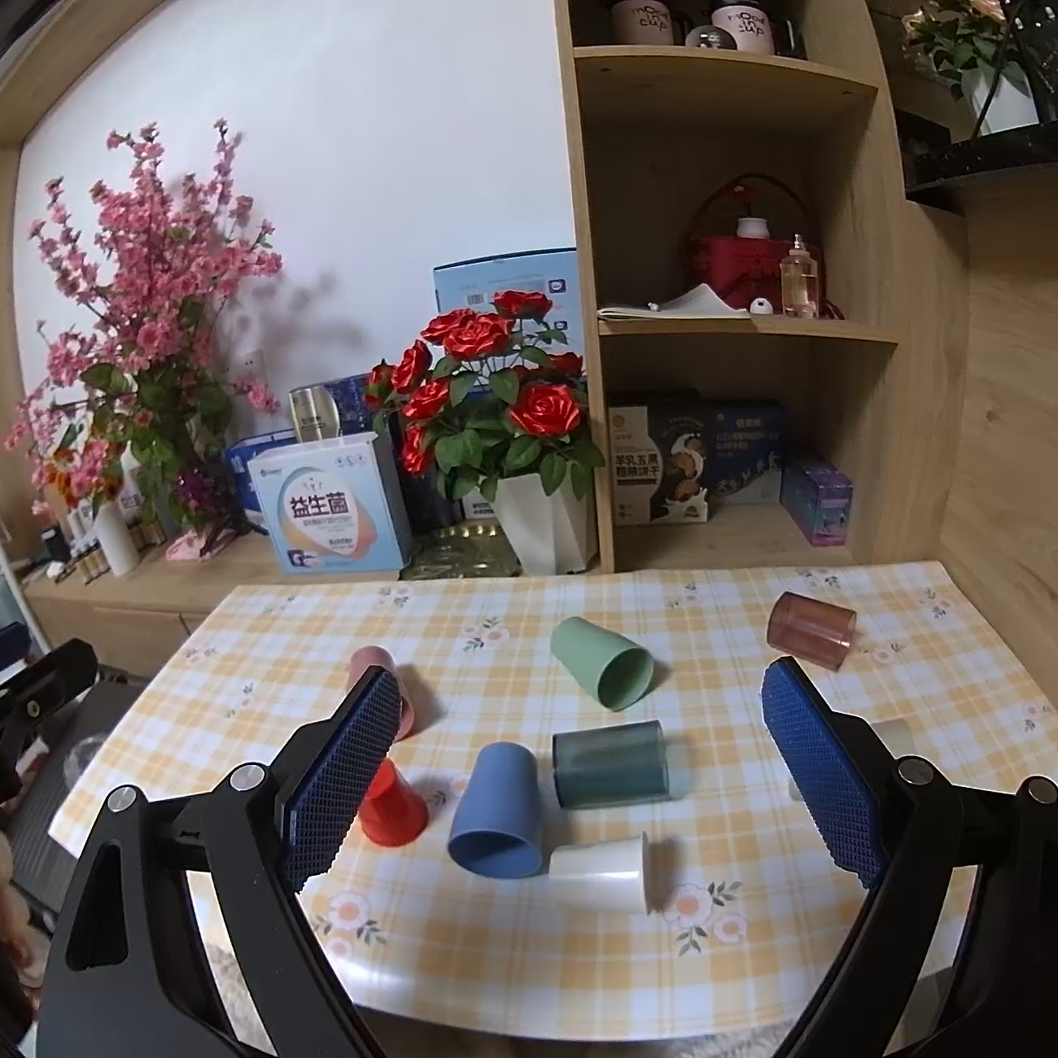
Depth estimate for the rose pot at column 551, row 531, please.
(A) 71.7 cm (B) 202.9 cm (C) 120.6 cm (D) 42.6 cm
A

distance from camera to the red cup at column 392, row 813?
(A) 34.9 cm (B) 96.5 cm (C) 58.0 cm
A

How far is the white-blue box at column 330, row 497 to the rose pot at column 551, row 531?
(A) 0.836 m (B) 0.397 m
B

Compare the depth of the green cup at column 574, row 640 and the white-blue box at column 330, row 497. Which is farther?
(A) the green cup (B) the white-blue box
B

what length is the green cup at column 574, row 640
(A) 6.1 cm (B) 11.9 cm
B

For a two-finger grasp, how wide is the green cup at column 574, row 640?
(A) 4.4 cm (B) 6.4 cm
B

